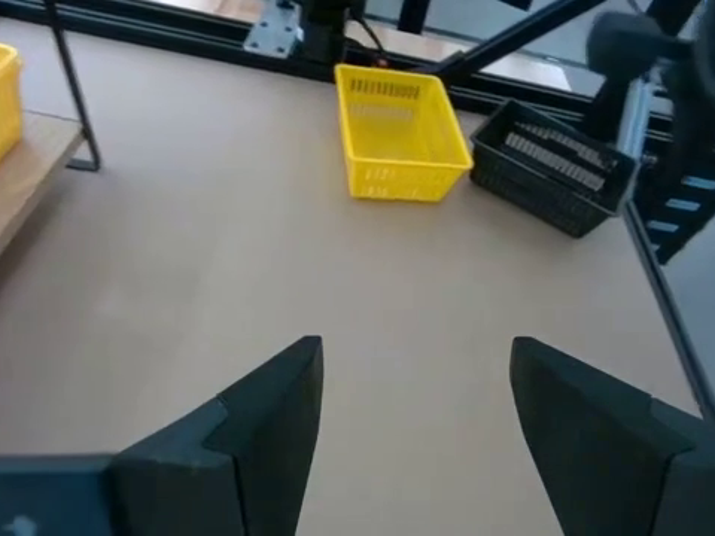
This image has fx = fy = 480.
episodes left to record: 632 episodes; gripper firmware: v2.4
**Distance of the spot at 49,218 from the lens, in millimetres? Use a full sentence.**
From where the picture was taken, the spot at 49,218 is about 400mm away.

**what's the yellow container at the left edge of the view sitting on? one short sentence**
It's sitting on a wooden-looking surface.

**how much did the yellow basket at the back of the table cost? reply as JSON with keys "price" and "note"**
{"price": null, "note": "can't tell the price from the photo"}

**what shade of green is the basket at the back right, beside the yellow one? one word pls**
Black

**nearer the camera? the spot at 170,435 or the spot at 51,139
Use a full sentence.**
Of the spot at 51,139 and the spot at 170,435, the one nearer the lens is the spot at 170,435.

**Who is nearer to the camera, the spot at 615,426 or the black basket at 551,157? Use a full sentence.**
Of the spot at 615,426 and the black basket at 551,157, the lower depth value goes to the spot at 615,426.

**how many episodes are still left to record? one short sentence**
There are 632 episodes left to record.

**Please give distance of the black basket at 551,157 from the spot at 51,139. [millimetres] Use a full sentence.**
A straight line from the black basket at 551,157 to the spot at 51,139 would be 500mm long.

